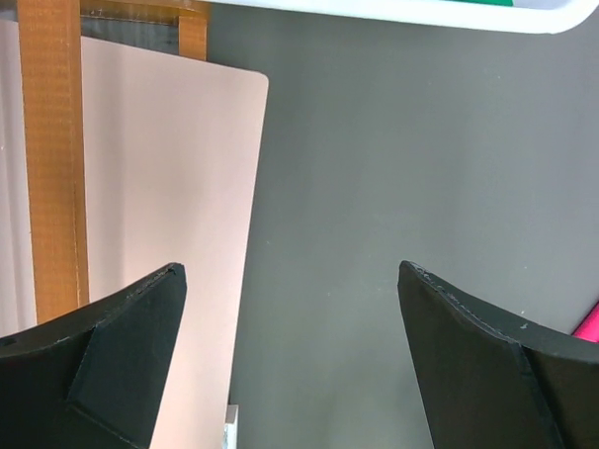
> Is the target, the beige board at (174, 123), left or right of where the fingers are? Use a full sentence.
To bring the tool in line with the beige board at (174, 123), nudge it left.
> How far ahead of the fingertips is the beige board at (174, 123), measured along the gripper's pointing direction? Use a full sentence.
Along the tool axis, the beige board at (174, 123) sits beyond the tool tip by 0.147 metres.
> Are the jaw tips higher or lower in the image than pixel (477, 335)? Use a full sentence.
In the image, the jaw tips appear higher than pixel (477, 335).
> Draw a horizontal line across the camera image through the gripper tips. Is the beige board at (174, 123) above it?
Yes.
